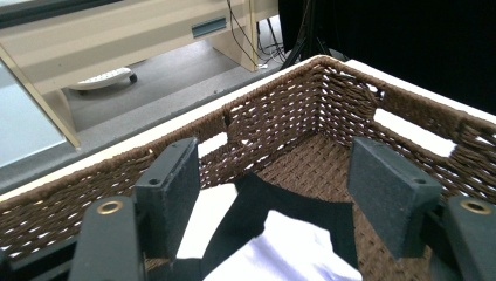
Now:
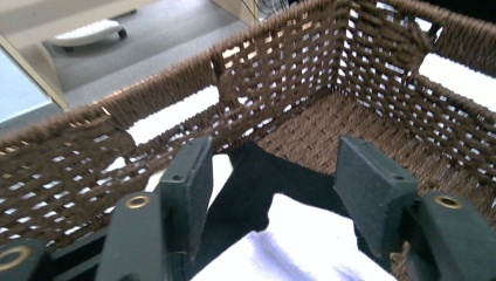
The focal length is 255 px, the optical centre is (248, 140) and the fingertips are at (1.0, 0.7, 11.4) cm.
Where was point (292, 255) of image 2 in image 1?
[284, 256]
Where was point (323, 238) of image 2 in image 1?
[305, 242]
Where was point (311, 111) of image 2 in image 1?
[299, 149]
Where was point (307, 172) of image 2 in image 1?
[295, 196]
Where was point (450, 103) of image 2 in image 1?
[397, 142]
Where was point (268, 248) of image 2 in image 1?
[266, 251]
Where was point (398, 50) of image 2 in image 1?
[358, 105]
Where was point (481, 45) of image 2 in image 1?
[407, 104]
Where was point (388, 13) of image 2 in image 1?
[349, 79]
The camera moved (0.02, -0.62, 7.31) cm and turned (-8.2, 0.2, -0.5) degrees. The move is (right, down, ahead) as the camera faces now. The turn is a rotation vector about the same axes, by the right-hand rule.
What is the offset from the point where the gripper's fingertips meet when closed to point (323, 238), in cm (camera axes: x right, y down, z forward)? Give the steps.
In image 1: (305, 242)
Lens distortion: small
With the camera's turn undone = (305, 242) rotated by (8.2, -0.2, 0.5) degrees = (301, 202)
Disparity in y = 202 − 238 = -36 px
Pixels from centre = 202 − 140 = 62 px
Depth = (focal length × move down − pixels from centre × move ahead) / disparity = (255 × (-0.62) − 62 × 7.31) / (-36) = (-158.1 − 453.22) / (-36) = -611.32 / (-36) = 17.0 cm
Right of the camera = (x − centre x) × depth / focal length = (323 − 248) × 17.0 / 255 = 5.0 cm
Down from the camera = (y − centre y) × depth / focal length = (238 − 140) × 17.0 / 255 = 6.5 cm
Offset = (right, down, depth) − fingertips = (5.0, 6.5, 17.0) − (1.0, 0.7, 11.4) = (4.0, 5.8, 5.6) cm
Between the fingers? no
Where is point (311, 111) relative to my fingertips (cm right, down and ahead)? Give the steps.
In image 1: (299, 149)
Lens distortion: small
With the camera's turn undone = (299, 149) rotated by (8.2, -0.2, 0.5) degrees = (298, 113)
Disparity in x = 298 − 311 = -13 px
Pixels from centre = 298 − 248 = 50 px
Depth = (focal length × move right − pixels from centre × move ahead) / disparity = (255 × 0.02 − 50 × 7.31) / (-13) = (5.1 − 365.5) / (-13) = -360.4 / (-13) = 27.7 cm
Right of the camera = (x − centre x) × depth / focal length = (311 − 248) × 27.7 / 255 = 6.8 cm
Down from the camera = (y − centre y) × depth / focal length = (111 − 140) × 27.7 / 255 = -3.2 cm
Offset = (right, down, depth) − fingertips = (6.8, -3.2, 27.7) − (1.0, 0.7, 11.4) = (5.8, -3.9, 16.3) cm
Between the fingers? no
